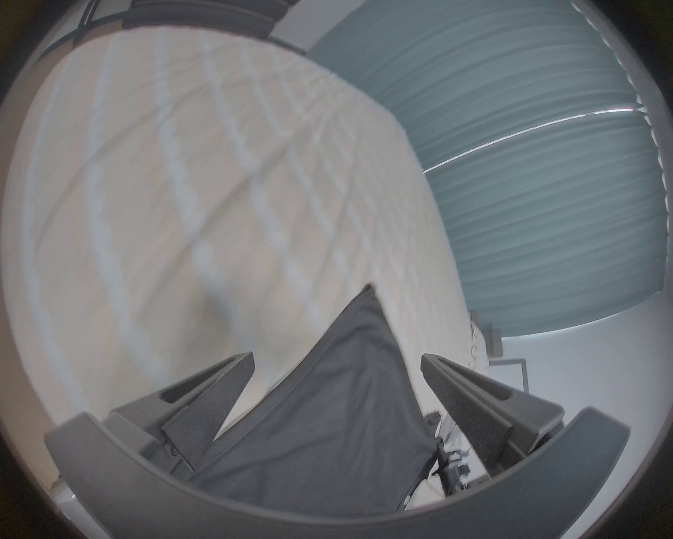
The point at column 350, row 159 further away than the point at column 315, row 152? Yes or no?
yes
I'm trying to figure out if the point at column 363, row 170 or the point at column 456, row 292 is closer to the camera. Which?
the point at column 363, row 170
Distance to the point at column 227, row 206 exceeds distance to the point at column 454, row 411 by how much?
9.5 cm
